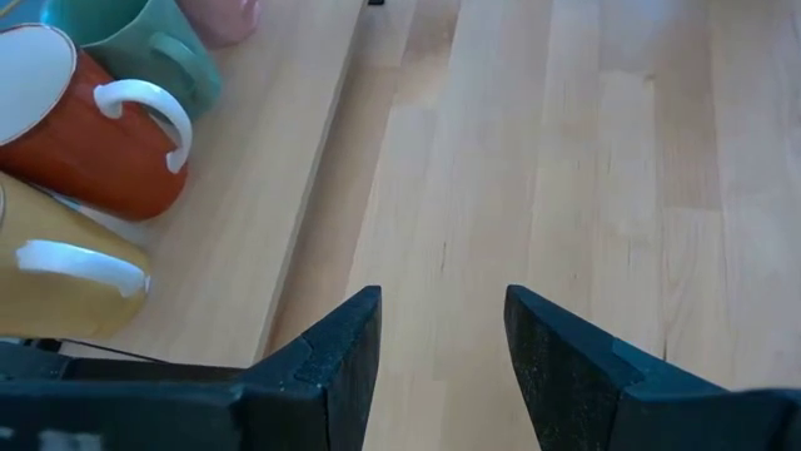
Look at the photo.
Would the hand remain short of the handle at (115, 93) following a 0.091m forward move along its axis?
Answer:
Yes.
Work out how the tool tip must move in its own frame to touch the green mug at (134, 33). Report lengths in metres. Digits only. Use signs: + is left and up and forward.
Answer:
+0.194, +0.088, +0.204
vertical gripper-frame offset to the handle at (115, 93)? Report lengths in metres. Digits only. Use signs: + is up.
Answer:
+0.050
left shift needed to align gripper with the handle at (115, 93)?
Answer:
Yes.
